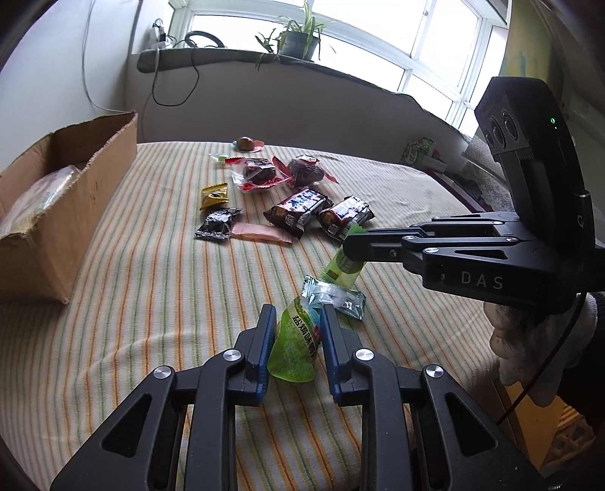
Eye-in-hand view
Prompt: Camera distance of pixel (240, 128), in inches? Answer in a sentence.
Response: I'd say 25.7 inches.

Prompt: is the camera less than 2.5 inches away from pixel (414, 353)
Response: No

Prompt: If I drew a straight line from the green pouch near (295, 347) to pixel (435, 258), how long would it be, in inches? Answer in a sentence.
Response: It comes to 2.9 inches.

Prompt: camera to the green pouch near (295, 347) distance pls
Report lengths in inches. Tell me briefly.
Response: Roughly 3.7 inches from the viewpoint.

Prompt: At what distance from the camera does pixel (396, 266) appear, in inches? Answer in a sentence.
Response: Its depth is about 7.9 inches.

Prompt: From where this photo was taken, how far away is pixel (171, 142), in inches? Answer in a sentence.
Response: Pixel (171, 142) sits about 11.6 inches away.

